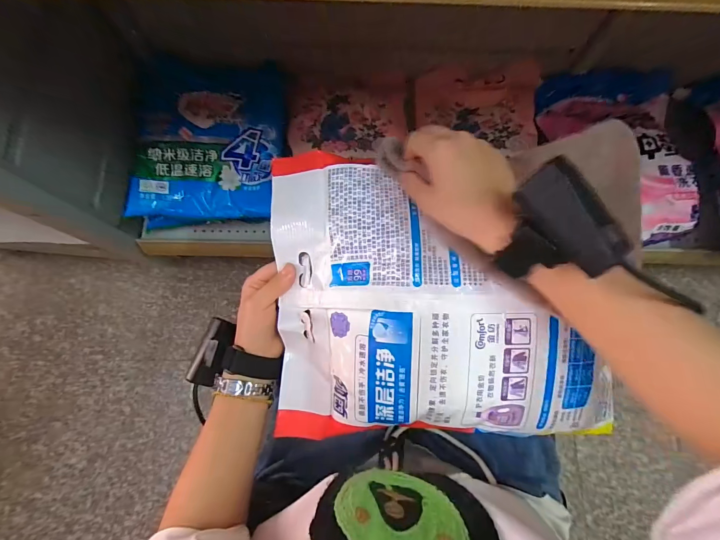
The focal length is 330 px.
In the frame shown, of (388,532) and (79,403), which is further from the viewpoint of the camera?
(79,403)

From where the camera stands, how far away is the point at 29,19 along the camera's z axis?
0.461 metres

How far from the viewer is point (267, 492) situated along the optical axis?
441 millimetres

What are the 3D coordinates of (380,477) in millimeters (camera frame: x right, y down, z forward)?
(17, 173, 278)

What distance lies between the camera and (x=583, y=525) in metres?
0.707

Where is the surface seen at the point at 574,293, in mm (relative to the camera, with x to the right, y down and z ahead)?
(160, 17, 248)

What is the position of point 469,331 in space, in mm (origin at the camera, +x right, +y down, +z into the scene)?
(93, 52, 283)

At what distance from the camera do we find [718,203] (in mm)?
654

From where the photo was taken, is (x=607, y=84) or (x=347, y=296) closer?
(x=347, y=296)

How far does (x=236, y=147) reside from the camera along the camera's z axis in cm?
60.2

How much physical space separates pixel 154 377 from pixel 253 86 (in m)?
0.647

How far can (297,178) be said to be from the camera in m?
0.329

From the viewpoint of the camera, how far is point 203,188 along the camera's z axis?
0.607 metres

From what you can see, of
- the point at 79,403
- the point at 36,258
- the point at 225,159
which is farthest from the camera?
the point at 36,258

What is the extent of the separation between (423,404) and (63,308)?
2.598 ft

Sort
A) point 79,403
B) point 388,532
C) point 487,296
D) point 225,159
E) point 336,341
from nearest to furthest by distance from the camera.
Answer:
point 388,532, point 487,296, point 336,341, point 225,159, point 79,403

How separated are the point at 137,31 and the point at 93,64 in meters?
0.092

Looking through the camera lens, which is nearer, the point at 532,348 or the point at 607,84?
the point at 532,348

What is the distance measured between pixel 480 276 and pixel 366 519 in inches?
8.01

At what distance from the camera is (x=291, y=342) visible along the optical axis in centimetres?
33.6

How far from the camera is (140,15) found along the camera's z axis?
55.5 centimetres

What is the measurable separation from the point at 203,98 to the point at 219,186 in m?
0.169

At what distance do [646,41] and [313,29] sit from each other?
676mm
